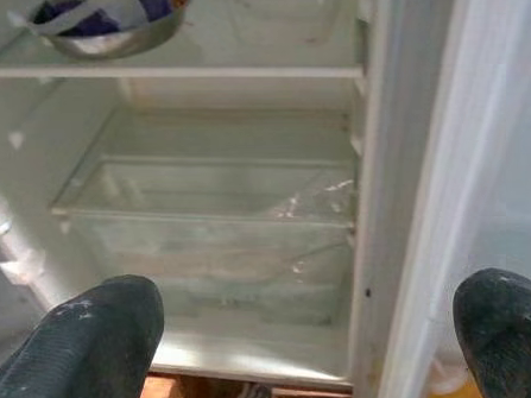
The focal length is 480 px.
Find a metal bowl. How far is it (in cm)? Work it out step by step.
Position in the image: (128, 42)
Edges: (62, 52), (184, 14)
Size in the image = √((184 − 62)² + (52 − 14)²) = 128 px
Real size ≈ 12.3 cm
Distance = focal length × real size ÷ size in the image = 480 × 12.3 ÷ 128 = 46.1 cm
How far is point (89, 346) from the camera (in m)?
0.07
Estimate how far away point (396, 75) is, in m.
0.30
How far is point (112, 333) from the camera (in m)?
0.07
